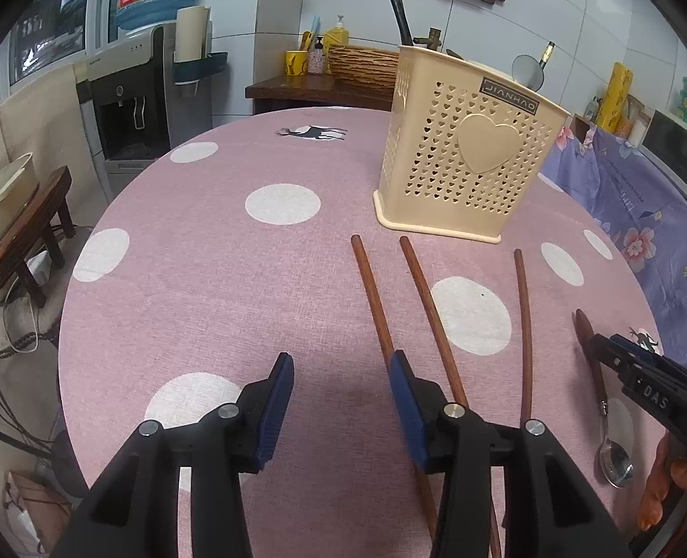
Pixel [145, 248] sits 197 millimetres from the camera.
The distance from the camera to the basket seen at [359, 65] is 627 millimetres.
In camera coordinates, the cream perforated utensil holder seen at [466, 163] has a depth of 193 millimetres.
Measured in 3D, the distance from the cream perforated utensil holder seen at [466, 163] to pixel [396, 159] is 56 millimetres.
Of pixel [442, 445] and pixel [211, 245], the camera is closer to pixel [442, 445].
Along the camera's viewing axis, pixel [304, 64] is 833 millimetres out.
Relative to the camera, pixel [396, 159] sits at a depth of 202 millimetres.
